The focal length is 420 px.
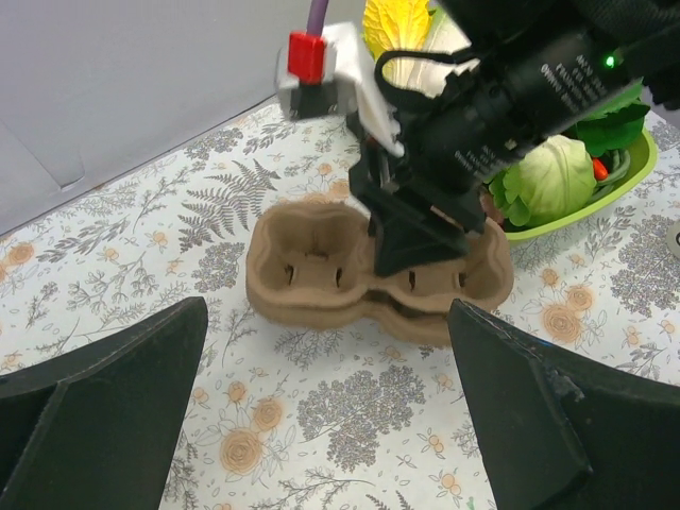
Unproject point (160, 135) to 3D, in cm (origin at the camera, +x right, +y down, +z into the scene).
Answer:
(-22.8, -16.5, 55.3)

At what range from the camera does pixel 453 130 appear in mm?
226

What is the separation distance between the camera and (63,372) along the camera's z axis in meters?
0.080

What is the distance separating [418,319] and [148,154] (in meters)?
0.427

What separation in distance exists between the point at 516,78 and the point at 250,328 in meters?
0.348

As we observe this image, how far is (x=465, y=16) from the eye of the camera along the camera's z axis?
191 mm

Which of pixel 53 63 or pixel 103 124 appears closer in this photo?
pixel 53 63

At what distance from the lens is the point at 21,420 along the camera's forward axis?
62mm

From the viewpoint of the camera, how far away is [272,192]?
53.2 centimetres

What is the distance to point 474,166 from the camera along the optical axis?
0.763 feet

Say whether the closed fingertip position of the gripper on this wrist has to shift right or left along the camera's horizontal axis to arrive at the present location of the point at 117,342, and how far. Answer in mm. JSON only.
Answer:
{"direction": "left", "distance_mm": 50}

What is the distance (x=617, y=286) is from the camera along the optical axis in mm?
483

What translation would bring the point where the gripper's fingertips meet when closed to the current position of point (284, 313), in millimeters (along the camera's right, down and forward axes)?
(-37, 26, 186)

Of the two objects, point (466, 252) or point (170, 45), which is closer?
point (466, 252)

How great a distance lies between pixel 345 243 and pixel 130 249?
0.273 meters

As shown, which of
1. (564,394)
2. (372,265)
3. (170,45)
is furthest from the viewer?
(170,45)

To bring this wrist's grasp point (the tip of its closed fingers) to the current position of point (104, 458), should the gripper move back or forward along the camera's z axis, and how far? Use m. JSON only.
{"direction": "back", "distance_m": 0.065}

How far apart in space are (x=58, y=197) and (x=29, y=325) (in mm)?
169

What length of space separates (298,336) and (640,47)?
0.365 m

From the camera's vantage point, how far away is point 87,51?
0.425 metres

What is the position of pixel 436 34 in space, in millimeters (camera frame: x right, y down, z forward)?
(116, -248, 457)

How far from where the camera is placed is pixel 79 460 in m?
0.076

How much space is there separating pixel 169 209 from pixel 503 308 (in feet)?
1.363

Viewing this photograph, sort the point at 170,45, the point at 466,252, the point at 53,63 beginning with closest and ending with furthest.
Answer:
the point at 466,252 < the point at 53,63 < the point at 170,45

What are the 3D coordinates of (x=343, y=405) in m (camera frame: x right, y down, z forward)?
(0.012, 0.147, 0.418)

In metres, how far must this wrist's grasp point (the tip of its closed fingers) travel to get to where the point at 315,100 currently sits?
0.113

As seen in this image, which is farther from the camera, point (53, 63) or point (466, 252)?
point (53, 63)
